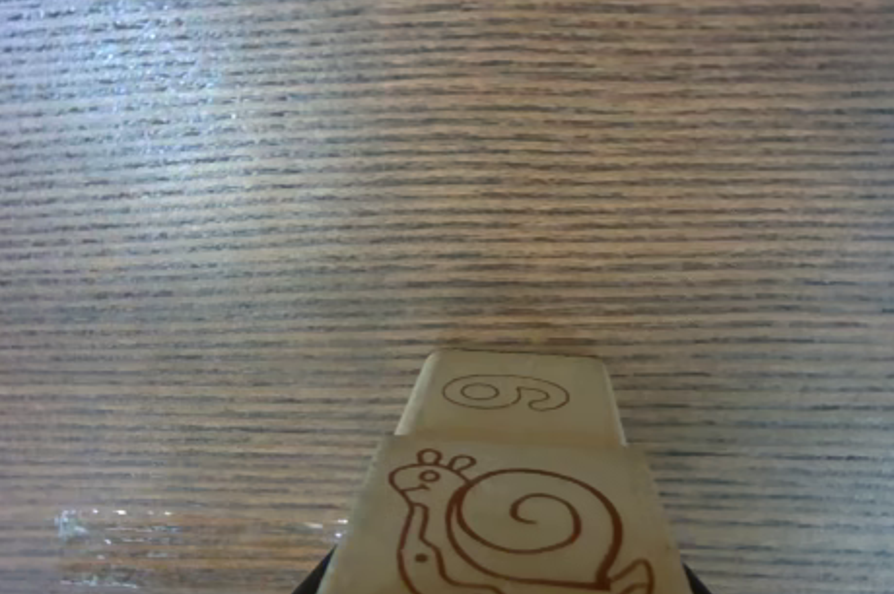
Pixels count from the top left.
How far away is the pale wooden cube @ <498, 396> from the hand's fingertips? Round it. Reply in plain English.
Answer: About 2cm straight-line.
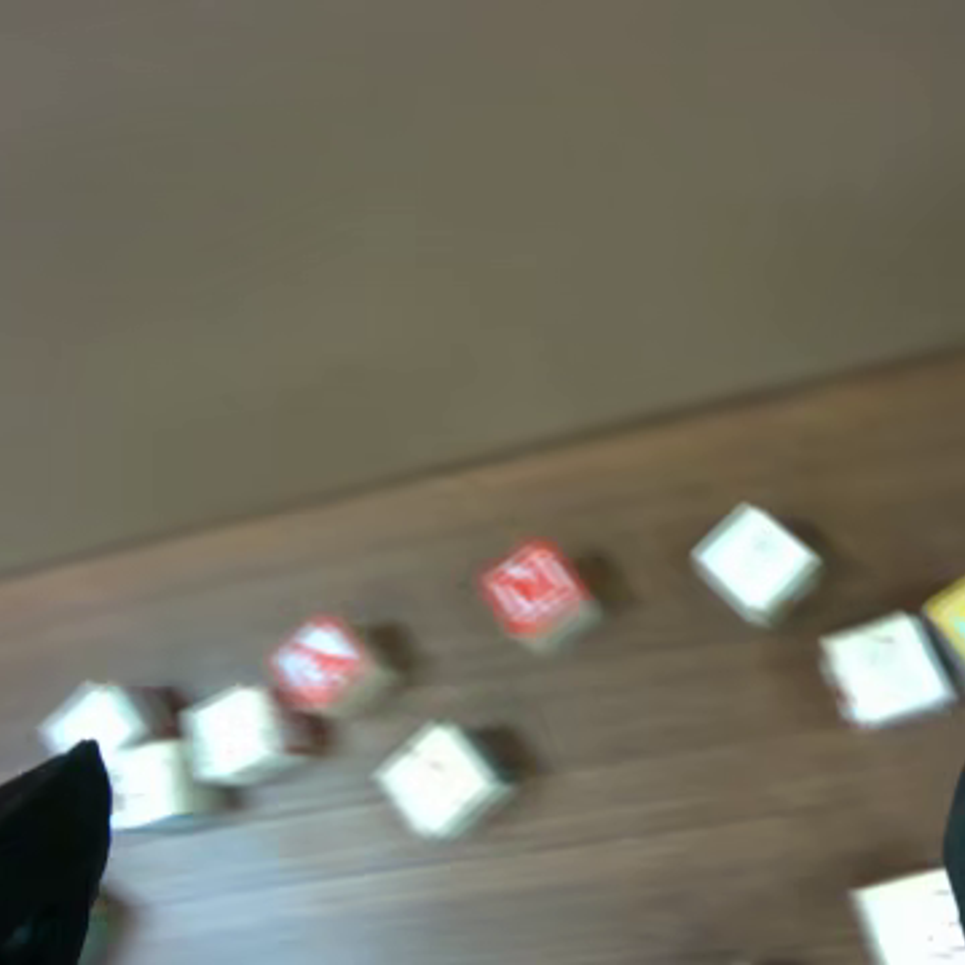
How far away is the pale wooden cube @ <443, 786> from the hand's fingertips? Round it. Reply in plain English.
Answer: About 24cm straight-line.
